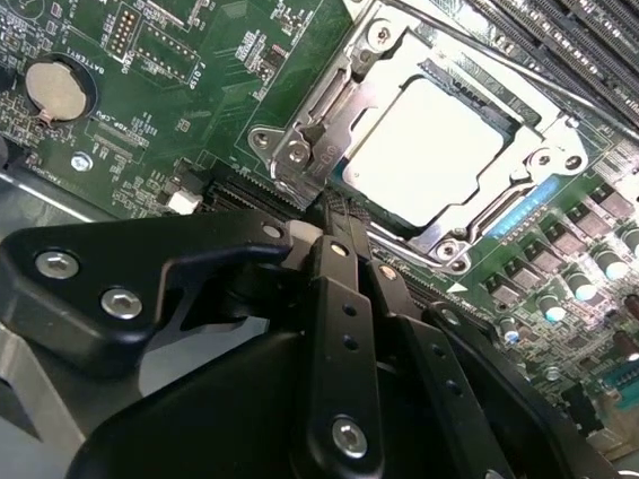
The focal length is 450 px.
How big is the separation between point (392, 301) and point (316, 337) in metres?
0.037

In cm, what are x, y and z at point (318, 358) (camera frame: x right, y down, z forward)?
(0.0, 2.0, 7.5)

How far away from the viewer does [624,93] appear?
0.473ft

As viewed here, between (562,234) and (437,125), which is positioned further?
(562,234)

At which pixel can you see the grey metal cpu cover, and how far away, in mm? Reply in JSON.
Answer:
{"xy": [334, 114], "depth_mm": 146}

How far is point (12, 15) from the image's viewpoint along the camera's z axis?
0.452 feet

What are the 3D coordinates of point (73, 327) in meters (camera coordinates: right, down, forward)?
(-0.036, 0.013, 0.063)

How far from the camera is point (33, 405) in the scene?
0.067m

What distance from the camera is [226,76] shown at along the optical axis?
14.6 centimetres

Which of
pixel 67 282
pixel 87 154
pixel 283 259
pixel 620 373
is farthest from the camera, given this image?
pixel 620 373

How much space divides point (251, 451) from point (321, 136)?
11.1cm

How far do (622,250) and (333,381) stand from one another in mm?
158

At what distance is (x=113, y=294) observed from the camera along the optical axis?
0.229 ft

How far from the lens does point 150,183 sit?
169 mm

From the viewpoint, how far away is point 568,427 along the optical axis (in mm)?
93

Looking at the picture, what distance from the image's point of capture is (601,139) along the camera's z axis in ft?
0.503

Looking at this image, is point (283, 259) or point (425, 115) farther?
point (425, 115)

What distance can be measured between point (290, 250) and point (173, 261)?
37 millimetres
